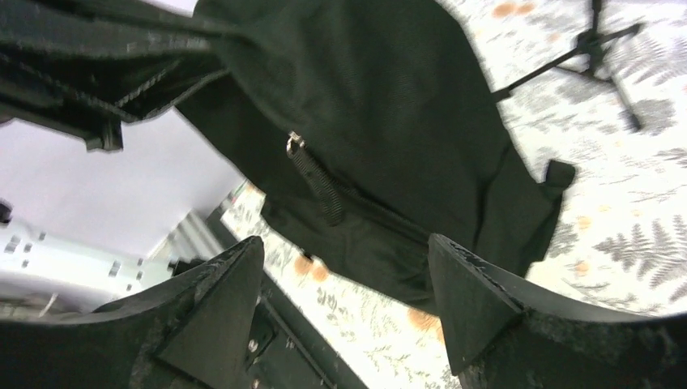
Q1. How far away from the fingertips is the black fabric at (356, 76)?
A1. 9.0 cm

